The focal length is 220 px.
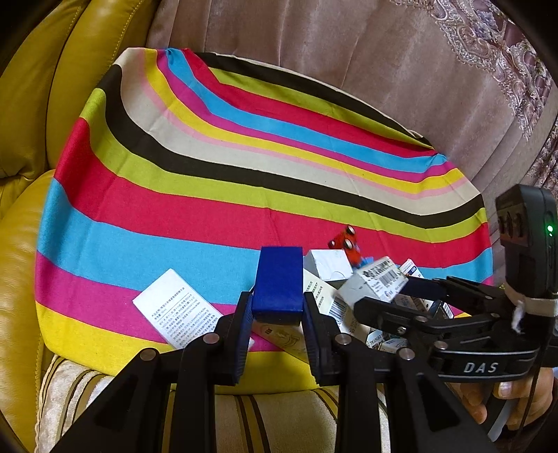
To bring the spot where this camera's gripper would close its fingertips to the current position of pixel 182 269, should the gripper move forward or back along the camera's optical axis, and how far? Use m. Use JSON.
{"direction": "forward", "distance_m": 0.058}

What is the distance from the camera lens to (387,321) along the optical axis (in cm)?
10.6

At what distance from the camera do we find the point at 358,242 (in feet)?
0.97

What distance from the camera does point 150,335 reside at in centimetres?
14.1

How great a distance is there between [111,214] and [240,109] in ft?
1.28

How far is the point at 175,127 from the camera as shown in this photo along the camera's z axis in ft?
0.97

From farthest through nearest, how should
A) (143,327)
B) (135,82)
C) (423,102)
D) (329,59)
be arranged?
1. (423,102)
2. (329,59)
3. (135,82)
4. (143,327)

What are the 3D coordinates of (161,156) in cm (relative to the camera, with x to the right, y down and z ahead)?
(-16.2, -12.0, 26.0)

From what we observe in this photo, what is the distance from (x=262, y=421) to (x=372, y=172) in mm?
553

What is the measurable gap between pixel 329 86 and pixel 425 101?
0.33m

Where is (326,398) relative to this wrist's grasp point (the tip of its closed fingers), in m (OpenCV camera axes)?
(0.042, 0.093, 0.005)

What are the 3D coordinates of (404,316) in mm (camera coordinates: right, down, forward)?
(76, 44, 104)

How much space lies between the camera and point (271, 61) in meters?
0.40

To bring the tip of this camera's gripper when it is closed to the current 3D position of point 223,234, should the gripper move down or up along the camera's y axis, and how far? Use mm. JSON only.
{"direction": "up", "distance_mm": 41}

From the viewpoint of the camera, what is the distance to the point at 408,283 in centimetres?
16.9

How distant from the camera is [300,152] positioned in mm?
421

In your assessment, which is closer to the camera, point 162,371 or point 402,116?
point 162,371

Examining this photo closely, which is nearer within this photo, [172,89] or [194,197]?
[194,197]

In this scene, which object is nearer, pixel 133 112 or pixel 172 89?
pixel 133 112

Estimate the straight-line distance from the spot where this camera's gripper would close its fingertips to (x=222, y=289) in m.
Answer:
0.08

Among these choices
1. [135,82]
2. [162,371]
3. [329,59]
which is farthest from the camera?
[329,59]

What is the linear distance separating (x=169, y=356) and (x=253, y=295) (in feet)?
0.19

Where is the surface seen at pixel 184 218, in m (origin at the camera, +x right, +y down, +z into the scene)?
(-0.101, -0.025, 0.224)

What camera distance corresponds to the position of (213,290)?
18.7 centimetres

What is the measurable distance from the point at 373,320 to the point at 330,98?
0.57 metres

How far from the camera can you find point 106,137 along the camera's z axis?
18.1cm

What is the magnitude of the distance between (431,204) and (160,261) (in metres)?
0.61
